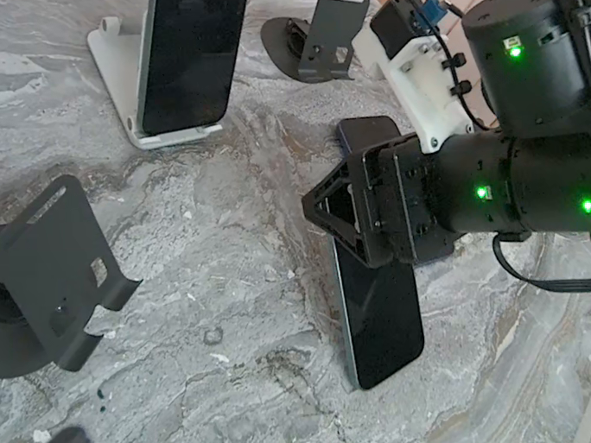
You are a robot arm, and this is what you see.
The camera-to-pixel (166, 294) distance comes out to 41.2 cm.
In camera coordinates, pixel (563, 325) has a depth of 55.4 cm.
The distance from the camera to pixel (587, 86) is 24.8 cm.
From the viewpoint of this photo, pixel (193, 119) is 45.6 cm away.
